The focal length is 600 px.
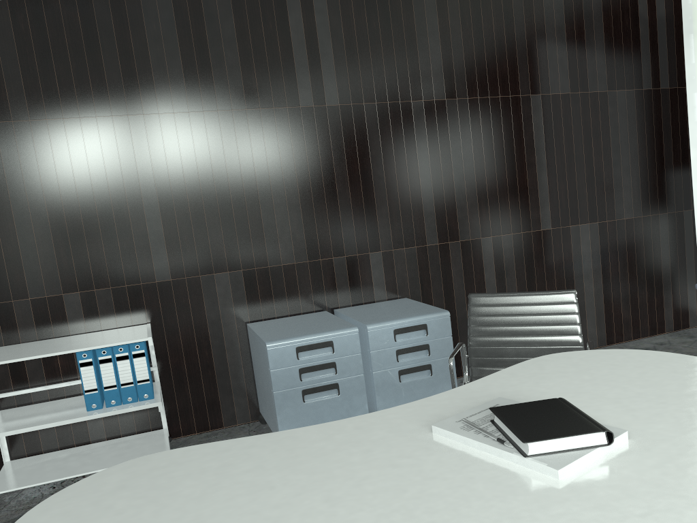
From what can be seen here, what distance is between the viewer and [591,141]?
4084 millimetres

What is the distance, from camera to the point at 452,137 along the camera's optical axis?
12.3ft

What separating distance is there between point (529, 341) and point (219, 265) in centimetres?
170

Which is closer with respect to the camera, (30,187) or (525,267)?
(30,187)

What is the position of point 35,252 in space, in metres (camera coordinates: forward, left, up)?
(3.03, 1.57, 0.05)

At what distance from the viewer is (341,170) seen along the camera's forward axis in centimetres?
352

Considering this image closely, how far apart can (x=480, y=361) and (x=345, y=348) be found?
680 millimetres

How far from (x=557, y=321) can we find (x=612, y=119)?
2199 mm

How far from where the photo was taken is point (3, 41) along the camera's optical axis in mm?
2938

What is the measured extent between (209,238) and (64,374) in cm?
102

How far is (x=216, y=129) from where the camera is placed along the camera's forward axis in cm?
328

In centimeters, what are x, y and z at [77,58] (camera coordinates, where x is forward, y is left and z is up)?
(304, 137, 102)

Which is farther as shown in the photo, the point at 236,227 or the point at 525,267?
the point at 525,267

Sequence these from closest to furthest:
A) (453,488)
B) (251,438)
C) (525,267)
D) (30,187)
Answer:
(453,488) < (251,438) < (30,187) < (525,267)

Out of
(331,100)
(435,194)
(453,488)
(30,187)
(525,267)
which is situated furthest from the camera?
(525,267)

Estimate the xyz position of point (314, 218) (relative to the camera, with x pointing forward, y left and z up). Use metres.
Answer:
(3.49, 0.19, 0.25)

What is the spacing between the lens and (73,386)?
124 inches

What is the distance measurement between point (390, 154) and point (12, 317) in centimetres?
222

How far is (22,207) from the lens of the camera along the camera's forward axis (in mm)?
2995

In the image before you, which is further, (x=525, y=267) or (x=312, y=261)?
(x=525, y=267)

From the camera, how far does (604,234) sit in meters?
4.17

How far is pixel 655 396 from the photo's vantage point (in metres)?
1.31

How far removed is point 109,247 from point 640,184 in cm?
350
